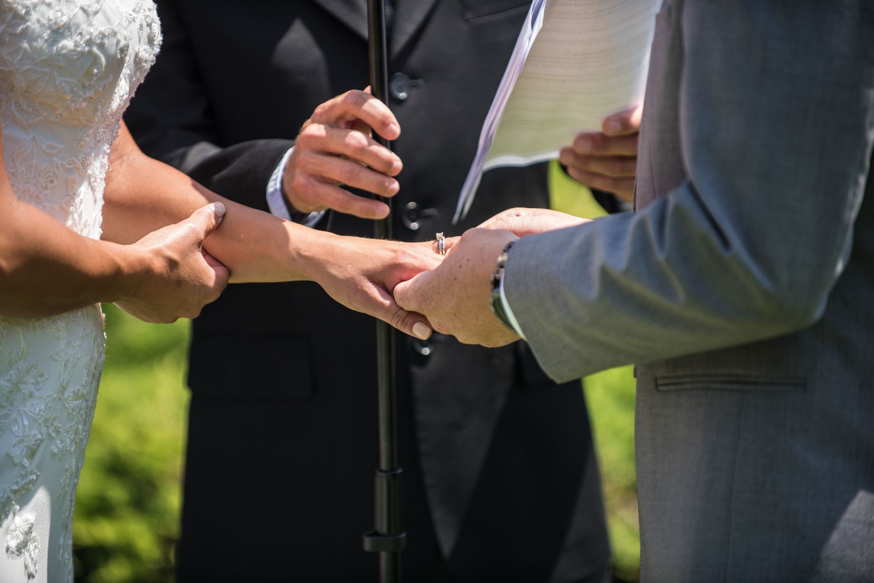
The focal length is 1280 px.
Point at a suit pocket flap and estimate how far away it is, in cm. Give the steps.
Pixel: (729, 383)
Opposite edges: (655, 381), (806, 383)
Size in pixels = sqrt((806 - 655)^2 + (383 - 381)^2) = 151 px
Actual size: about 12.0 cm
Distance from the camera = focal length * actual size / size in pixels = 1280 * 12.0 / 151 = 101.7 cm
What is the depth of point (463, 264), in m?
1.11
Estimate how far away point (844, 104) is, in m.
0.93
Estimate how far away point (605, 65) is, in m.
1.27
